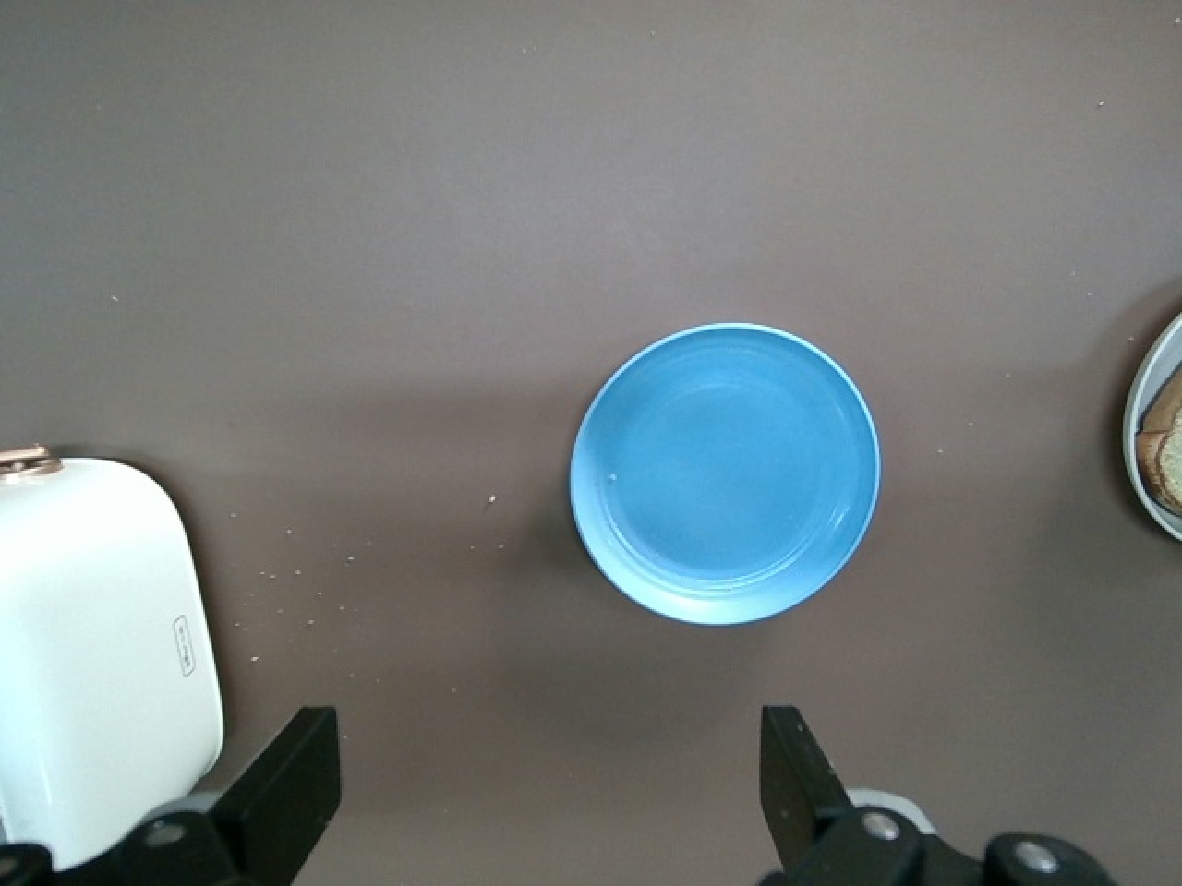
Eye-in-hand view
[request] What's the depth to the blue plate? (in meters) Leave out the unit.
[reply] 0.473
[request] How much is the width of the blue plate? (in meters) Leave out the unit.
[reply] 0.198
